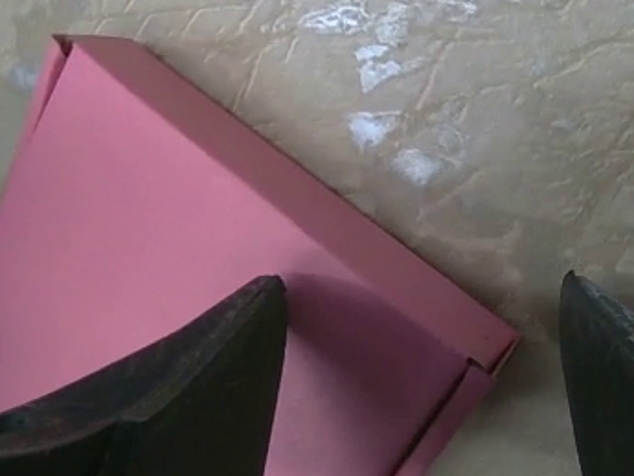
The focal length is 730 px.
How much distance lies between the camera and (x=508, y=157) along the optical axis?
0.154 meters

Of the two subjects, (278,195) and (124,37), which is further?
(124,37)

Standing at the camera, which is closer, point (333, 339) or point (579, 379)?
point (579, 379)

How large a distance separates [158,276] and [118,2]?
3.17 inches

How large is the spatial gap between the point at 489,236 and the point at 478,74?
0.036m

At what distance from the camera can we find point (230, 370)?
0.110m

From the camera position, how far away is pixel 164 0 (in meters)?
0.193

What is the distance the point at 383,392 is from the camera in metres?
0.147

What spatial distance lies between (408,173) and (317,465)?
0.067m

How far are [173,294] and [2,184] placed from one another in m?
0.103

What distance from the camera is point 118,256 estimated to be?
175mm

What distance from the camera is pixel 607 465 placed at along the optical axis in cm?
10.3

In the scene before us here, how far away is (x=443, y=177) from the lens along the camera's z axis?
0.534 ft

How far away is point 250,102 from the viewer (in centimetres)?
18.6

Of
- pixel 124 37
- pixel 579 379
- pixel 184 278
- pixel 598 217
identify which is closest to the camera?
pixel 579 379

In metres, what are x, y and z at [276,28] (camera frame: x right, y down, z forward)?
(-0.010, -0.051, 0.177)

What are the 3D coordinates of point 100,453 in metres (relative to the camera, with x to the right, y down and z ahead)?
(-0.019, 0.019, 0.070)

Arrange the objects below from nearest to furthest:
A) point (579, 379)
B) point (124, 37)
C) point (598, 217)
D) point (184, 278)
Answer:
point (579, 379), point (598, 217), point (184, 278), point (124, 37)

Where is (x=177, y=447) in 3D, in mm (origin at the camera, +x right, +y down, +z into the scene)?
(-16, 24, 89)

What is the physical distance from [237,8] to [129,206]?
0.182 ft

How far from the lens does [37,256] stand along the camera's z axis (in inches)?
7.40

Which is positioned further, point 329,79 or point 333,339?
point 329,79

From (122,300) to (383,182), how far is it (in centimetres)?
6.6
